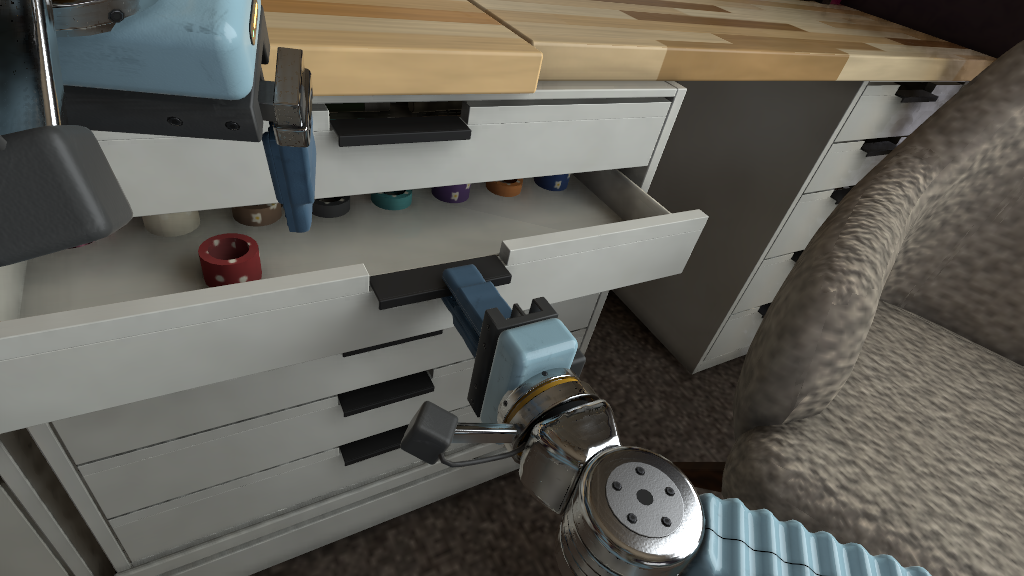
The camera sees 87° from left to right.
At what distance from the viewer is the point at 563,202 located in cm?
69.2

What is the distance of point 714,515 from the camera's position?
295 millimetres

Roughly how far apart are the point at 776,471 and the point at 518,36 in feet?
1.57

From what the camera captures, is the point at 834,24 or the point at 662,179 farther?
the point at 662,179

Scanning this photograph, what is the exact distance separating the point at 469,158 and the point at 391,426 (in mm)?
405

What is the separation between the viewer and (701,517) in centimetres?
28.7

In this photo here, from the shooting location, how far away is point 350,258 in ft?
1.73

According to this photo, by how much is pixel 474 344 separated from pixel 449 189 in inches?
10.60

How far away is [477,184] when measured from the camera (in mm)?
686

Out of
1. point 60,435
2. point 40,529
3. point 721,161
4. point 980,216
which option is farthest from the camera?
point 721,161

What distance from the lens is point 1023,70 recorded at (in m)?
0.60

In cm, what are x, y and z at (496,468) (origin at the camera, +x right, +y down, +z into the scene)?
(-2.7, 31.7, 95.0)

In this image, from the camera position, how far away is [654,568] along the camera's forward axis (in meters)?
0.27

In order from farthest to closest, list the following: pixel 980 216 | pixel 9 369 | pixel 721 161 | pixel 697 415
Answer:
pixel 697 415
pixel 721 161
pixel 980 216
pixel 9 369

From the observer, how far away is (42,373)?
33.6cm

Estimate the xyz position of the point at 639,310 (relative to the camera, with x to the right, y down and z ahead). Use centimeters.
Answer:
(32.8, 5.8, 139.2)

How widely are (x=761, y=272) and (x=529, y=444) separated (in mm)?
932

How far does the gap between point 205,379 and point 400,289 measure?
0.16 m

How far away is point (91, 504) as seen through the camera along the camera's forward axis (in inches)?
22.47

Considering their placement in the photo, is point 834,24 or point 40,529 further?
point 834,24

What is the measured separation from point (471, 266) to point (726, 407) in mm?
967

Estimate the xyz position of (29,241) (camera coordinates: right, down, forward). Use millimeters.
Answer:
(-97, -9, 109)

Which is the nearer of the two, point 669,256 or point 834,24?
point 669,256
